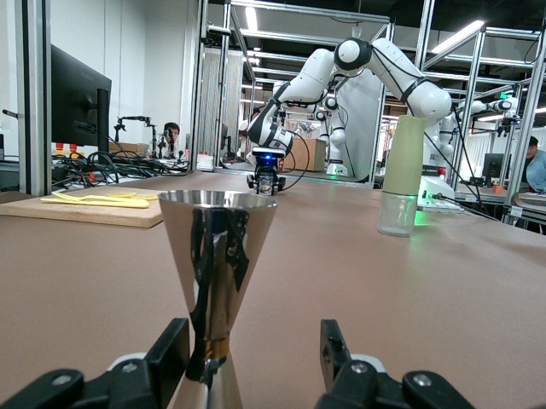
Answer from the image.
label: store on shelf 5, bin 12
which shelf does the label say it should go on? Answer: the label says it should go on shelf 5.
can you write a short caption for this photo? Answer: a robot gripper's view of a brown table in a lab, with a white robot arm working across from it.
how much distance between gripper fingers and the steel hourglass-shaped jigger at <217, 256>
[inches] Round it. Digits only. Answer: 3
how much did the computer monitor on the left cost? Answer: can't tell from the photo
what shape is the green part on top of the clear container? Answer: a tall, tapered cylinder
